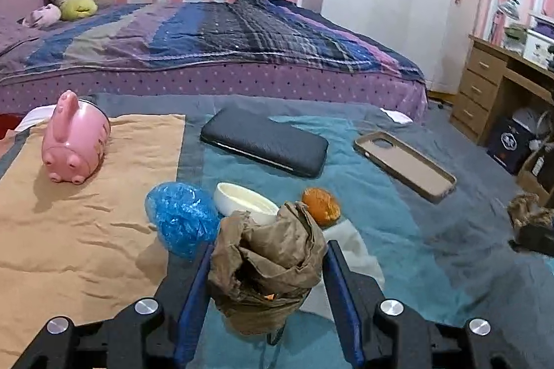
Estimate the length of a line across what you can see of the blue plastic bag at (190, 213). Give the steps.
Real size ~ 5.0 cm
Edge pixels: (157, 230), (213, 202)
Size in pixels = sqrt((213 - 157)**2 + (230 - 202)**2) = 63 px
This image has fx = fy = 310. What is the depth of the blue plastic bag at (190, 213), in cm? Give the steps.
Depth = focal length * real size / size in pixels = 310 * 5.0 / 63 = 24.6 cm
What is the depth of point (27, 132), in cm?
33.6
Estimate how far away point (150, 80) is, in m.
0.835
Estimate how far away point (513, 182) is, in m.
1.459
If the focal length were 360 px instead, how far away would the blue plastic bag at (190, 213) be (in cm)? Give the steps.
Depth = focal length * real size / size in pixels = 360 * 5.0 / 63 = 28.6 cm
